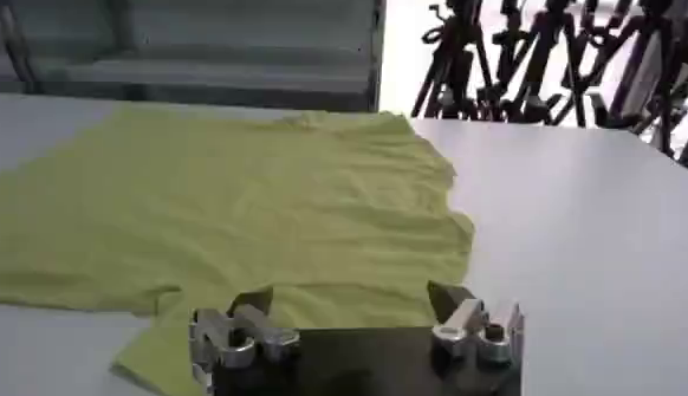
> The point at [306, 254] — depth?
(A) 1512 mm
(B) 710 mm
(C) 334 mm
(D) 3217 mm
(C)
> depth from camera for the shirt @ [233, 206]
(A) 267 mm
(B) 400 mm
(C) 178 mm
(B)
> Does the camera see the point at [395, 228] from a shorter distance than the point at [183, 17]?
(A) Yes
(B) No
(A)
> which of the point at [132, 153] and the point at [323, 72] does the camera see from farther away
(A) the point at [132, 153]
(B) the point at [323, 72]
(B)
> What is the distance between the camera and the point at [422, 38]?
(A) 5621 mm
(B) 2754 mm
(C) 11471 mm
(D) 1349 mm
(D)
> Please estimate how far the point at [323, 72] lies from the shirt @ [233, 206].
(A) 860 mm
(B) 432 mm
(A)
